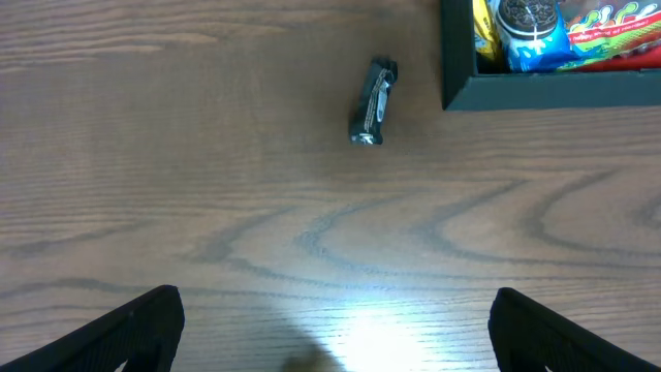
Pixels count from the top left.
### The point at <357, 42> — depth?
about 33.4 cm

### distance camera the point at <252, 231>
about 32.4 cm

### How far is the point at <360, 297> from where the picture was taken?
about 31.1 cm

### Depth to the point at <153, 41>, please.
about 35.2 cm

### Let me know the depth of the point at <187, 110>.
about 34.1 cm

